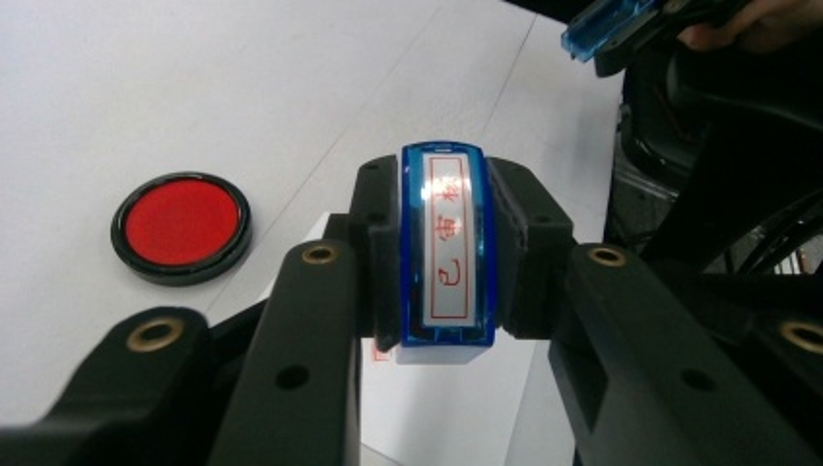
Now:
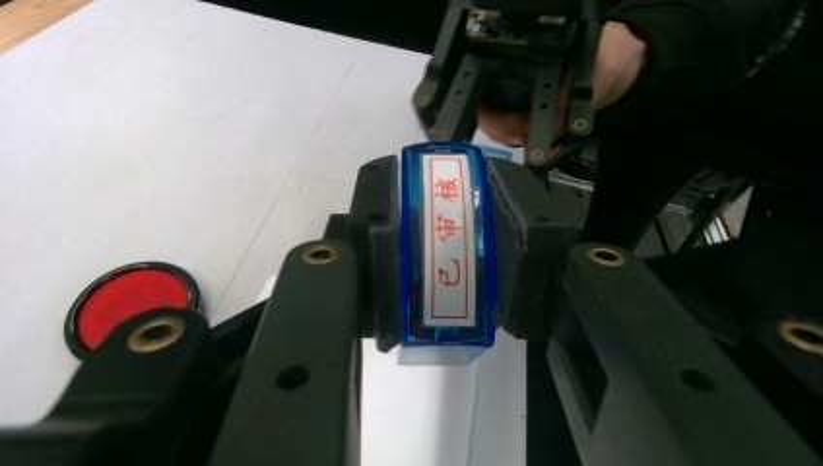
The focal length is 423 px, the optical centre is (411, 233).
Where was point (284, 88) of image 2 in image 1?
[366, 19]
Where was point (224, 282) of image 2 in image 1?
[276, 209]
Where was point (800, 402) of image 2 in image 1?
on the gripper
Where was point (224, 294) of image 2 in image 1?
[274, 221]
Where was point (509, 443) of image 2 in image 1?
[556, 442]
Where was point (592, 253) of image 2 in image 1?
on the gripper
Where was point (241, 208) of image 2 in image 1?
[305, 136]
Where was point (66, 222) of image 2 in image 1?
[128, 119]
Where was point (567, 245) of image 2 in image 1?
on the gripper
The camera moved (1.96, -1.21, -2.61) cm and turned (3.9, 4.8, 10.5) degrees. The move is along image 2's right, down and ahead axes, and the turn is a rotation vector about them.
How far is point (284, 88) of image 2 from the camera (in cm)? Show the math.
Same point in image 1: (366, 19)
Lens distortion: small
Without the rotation = (366, 19) rotated by (-3.9, -4.8, -10.5) degrees = (297, 65)
Parallax in y = 65 - 88 = -23 px
Pixels from centre = 65 - 233 = -168 px
Depth = (focal length * move down - pixels from centre * move ahead) / parallax = (423 * (-1.21) - (-168) * (-2.61)) / (-23) = (-511.83 - 438.48) / (-23) = -950.31 / (-23) = 41.3 cm
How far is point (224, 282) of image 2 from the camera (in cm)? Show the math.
Same point in image 1: (276, 209)
Lens distortion: small
Without the rotation = (276, 209) rotated by (-3.9, -4.8, -10.5) degrees = (236, 266)
Parallax in y = 266 - 282 = -16 px
Pixels from centre = 266 - 233 = 33 px
Depth = (focal length * move down - pixels from centre * move ahead) / parallax = (423 * (-1.21) - 33 * (-2.61)) / (-16) = (-511.83 - (-86.13)) / (-16) = -425.7 / (-16) = 26.6 cm
